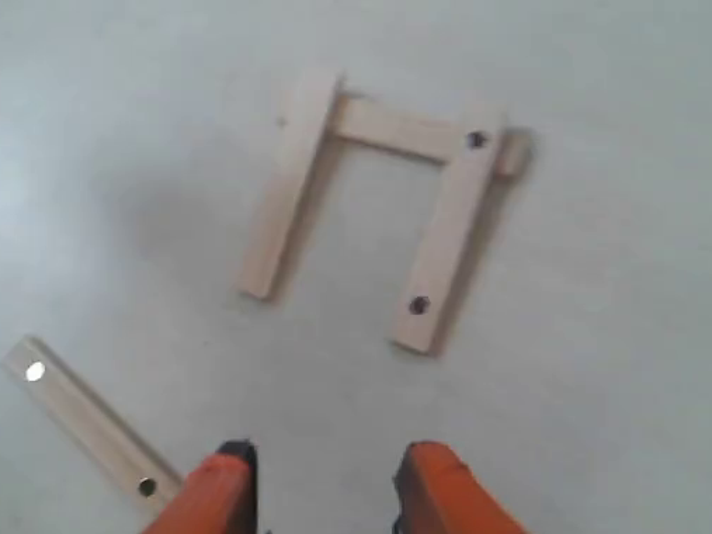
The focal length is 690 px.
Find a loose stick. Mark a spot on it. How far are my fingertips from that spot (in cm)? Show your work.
Where the fingertips would meet: at (333, 491), depth ≈ 12.0 cm
Loose stick: at (87, 422), depth ≈ 30.4 cm
Ahead = object depth - fingertip depth = 30.4 - 12.0 = 18.4 cm
Right of the fingertips ≈ -10.8 cm
Down from the fingertips ≈ 1.8 cm
Total distance = √(ahead² + right² + down²) = √(18.4² + (-10.8)² + 1.8²) = 21.4 cm
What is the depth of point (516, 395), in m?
0.272
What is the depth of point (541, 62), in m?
0.305
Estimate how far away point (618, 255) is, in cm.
27.7
